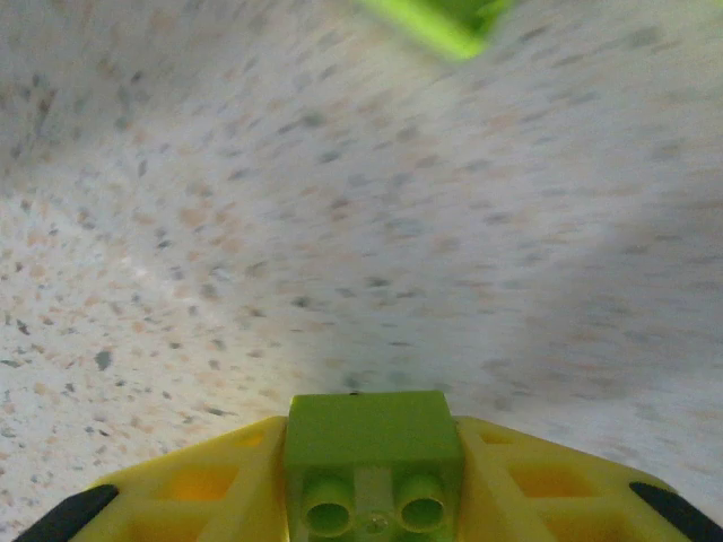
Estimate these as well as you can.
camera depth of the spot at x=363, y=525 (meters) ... 0.078
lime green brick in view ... yes
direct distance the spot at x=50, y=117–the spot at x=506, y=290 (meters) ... 0.104
